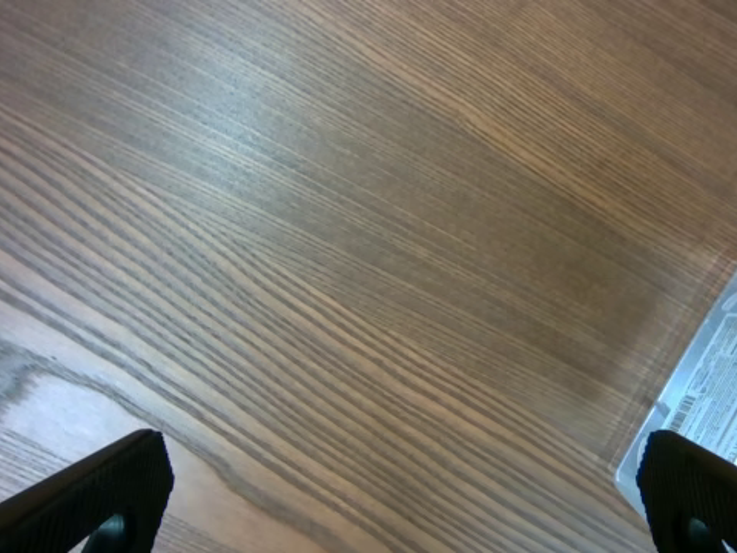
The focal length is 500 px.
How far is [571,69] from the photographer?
0.280m

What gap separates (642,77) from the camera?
280 millimetres

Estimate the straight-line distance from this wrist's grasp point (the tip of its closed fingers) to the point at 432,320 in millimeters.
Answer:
190

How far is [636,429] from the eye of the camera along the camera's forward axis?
284mm

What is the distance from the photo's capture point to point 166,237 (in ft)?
0.925

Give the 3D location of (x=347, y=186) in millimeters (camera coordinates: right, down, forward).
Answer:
(-11, -50, 281)

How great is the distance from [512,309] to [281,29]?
0.203m

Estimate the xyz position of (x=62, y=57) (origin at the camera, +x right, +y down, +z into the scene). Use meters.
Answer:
(-0.164, -0.118, 0.281)

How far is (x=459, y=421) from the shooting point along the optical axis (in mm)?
284

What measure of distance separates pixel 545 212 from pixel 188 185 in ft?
0.660

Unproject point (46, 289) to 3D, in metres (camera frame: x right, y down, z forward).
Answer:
(-0.173, 0.007, 0.283)

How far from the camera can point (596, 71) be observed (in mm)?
280

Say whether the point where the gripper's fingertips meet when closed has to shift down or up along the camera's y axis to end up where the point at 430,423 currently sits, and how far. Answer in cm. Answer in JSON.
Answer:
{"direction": "down", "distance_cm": 5.0}

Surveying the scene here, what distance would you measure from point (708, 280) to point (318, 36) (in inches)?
10.57

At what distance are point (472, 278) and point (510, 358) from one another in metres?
0.052

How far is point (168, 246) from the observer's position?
28.2 centimetres

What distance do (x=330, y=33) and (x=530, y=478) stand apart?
0.280 metres

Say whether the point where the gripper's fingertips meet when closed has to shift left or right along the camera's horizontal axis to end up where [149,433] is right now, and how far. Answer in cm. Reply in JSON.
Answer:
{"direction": "left", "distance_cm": 4.7}

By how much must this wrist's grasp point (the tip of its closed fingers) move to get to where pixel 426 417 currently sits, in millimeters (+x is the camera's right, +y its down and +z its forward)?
(26, 47, 189)

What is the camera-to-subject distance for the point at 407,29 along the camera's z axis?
0.918 ft

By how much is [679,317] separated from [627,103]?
5.14 inches

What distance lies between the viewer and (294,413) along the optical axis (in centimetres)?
28.4
